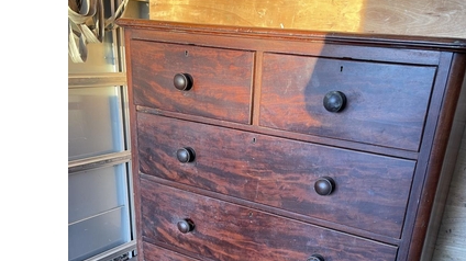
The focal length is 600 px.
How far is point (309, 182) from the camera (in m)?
1.91
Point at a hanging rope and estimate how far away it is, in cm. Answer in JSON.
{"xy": [89, 16], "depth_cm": 251.0}
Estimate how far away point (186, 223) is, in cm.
218.0
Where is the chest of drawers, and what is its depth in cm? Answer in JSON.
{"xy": [292, 194], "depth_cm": 195.2}
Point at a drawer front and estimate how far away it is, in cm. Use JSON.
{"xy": [280, 173], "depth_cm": 194.9}
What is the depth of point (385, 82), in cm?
172.7
